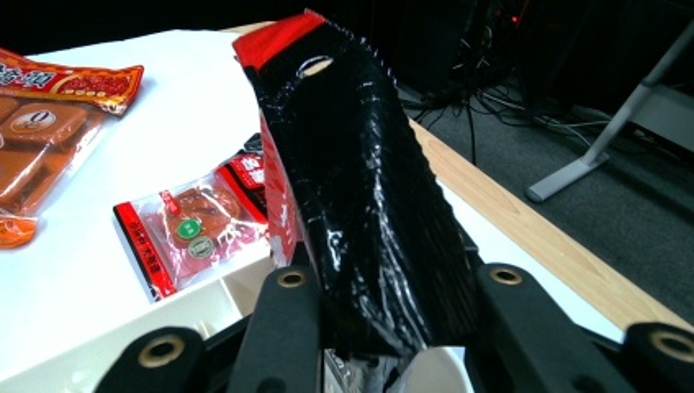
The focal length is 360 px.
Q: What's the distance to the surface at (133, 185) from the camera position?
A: 32.8 cm
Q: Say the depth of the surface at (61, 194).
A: 31.3 cm
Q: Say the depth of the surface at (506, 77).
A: 192.1 cm
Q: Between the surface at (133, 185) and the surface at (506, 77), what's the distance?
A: 201.8 cm
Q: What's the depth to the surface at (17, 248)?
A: 27.4 cm
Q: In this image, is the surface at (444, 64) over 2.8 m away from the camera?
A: nope
